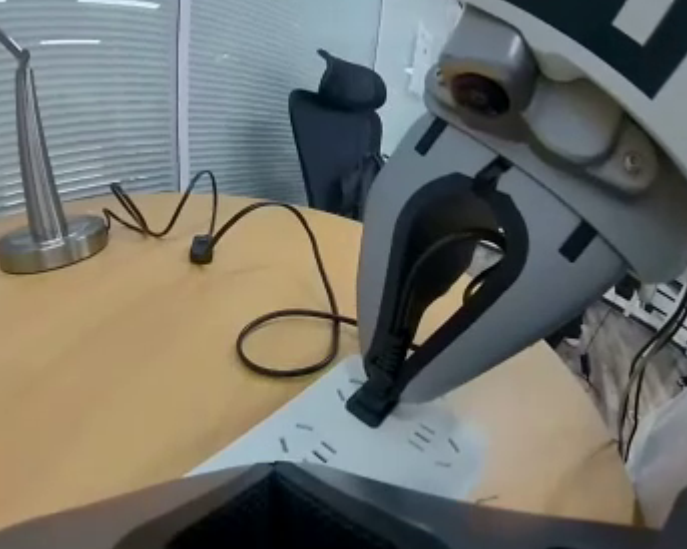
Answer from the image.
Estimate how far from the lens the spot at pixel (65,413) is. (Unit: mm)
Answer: Roughly 107 mm from the viewpoint.
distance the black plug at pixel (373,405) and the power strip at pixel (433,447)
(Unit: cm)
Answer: It comes to 3.6 cm.
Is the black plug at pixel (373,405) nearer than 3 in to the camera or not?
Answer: No
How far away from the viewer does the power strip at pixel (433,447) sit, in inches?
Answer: Roughly 5.1 in from the viewpoint.
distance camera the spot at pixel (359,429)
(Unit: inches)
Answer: Depth: 5.0 in.
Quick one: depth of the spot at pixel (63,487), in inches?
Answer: Looks like 2.9 in.
